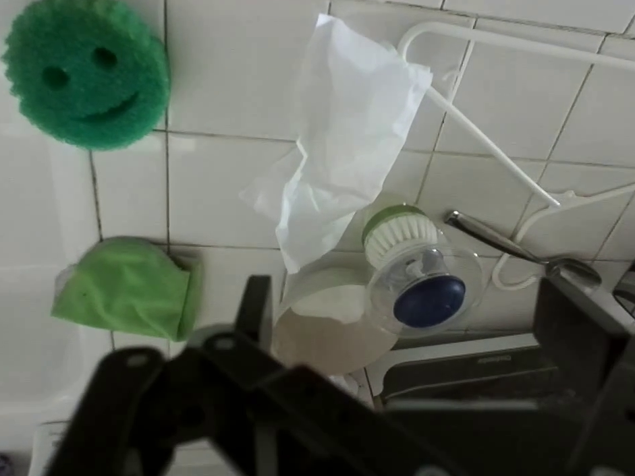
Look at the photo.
<question>is the shiny metal spoon at (497, 239) behind the navy-blue knob at (429, 301) depth-wise
Yes or no?</question>
<answer>yes</answer>
<question>Distance of the navy-blue knob at (429, 301) relative to the white-tiled counter at (223, 190)? Use cm.</question>
<answer>Best guess: 19.4 cm.</answer>
<question>Which is the far one, the point at (484, 92) or the point at (94, 423)?</question>
<answer>The point at (484, 92) lies farther out.</answer>
<question>between the point at (191, 365) and the white-tiled counter at (223, 190) which is further from camera</question>
<answer>The white-tiled counter at (223, 190) is further.</answer>
<question>How far does the crumpled white tissue at (345, 143) lie from the point of view of this shot? Use cm.</question>
<answer>About 39.2 cm from the camera.</answer>
<question>Tell me the distance from the camera to the point at (320, 102). Use cm.</question>
<answer>38.1 cm, roughly.</answer>
<question>What is the distance between the camera and the point at (624, 70)? Use cm.</question>
<answer>40.9 cm, roughly.</answer>
